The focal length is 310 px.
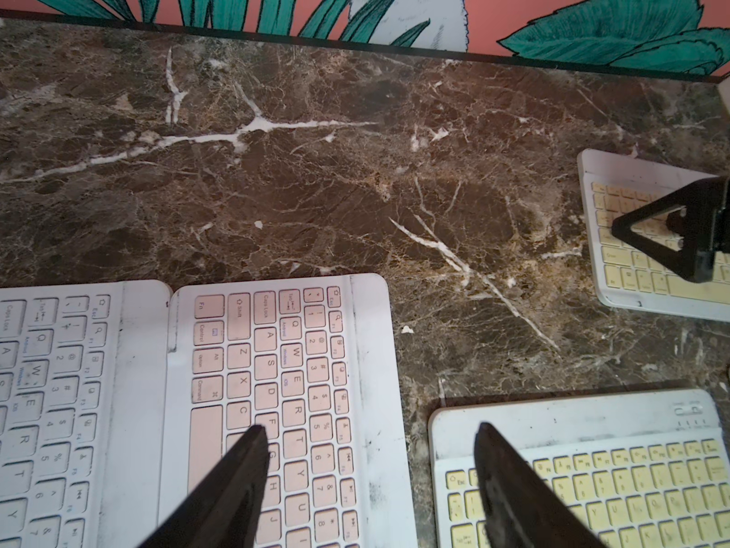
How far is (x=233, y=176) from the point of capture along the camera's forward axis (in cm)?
24.0

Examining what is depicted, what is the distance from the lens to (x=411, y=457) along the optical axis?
0.698 feet

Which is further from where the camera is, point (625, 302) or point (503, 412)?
point (625, 302)

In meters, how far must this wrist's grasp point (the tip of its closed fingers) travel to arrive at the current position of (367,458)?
0.125

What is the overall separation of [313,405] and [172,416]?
84 mm

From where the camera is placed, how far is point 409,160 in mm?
270

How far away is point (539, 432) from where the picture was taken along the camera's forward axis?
22.7cm

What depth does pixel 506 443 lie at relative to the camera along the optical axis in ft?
0.270

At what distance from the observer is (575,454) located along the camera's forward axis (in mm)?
230

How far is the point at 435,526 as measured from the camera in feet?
0.675

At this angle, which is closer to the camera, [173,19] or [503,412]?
[503,412]

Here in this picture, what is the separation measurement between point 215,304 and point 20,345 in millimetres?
108

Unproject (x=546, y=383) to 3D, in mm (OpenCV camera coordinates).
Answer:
(143, 80, 240)

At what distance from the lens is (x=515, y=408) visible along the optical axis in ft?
0.745

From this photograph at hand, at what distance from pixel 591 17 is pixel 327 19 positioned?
0.918ft

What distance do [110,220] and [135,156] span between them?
0.050m

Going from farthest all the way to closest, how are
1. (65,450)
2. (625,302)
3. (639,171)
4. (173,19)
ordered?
1. (639,171)
2. (173,19)
3. (625,302)
4. (65,450)

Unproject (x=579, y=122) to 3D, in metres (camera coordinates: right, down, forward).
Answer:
(0.228, -0.151, 0.319)

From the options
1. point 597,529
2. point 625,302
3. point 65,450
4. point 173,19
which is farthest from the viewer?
point 173,19

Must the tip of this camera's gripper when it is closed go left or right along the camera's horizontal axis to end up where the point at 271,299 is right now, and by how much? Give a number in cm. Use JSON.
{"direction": "left", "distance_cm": 6.7}

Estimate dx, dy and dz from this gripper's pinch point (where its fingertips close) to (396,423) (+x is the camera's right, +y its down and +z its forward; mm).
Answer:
(20, 47, 115)

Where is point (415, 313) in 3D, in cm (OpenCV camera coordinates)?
(3.9, 2.8, 23.7)

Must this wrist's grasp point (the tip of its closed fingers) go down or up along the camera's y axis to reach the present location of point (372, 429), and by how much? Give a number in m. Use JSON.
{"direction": "down", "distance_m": 0.049}

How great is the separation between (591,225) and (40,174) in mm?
443

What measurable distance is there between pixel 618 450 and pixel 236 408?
0.931ft

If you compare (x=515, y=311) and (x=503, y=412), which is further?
(x=515, y=311)

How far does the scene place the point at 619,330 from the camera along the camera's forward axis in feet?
0.861
